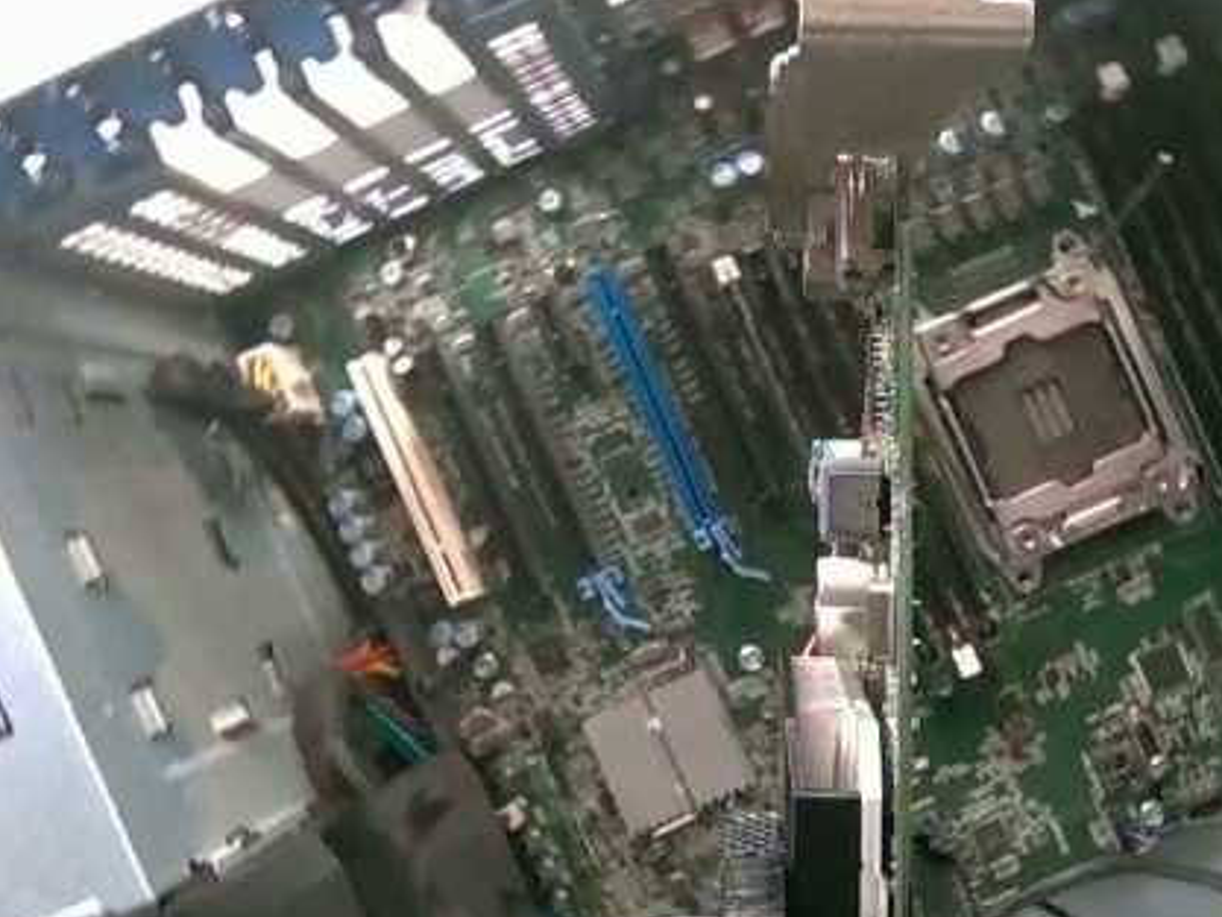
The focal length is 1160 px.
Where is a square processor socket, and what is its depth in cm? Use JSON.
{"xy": [1053, 411], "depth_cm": 37.4}
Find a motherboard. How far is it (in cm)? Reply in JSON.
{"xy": [569, 394], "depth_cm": 38.2}
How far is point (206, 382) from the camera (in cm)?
33.4
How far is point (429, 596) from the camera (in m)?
0.382
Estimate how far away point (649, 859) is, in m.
0.383
